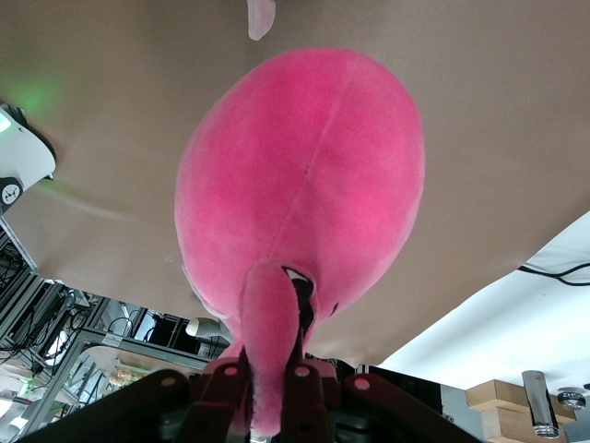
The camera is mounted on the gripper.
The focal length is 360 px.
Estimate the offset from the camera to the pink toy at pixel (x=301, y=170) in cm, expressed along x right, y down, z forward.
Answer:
(0.2, -2.6, 17.2)
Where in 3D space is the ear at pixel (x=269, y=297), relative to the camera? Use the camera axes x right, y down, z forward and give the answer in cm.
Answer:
(-1.1, 2.8, 13.8)
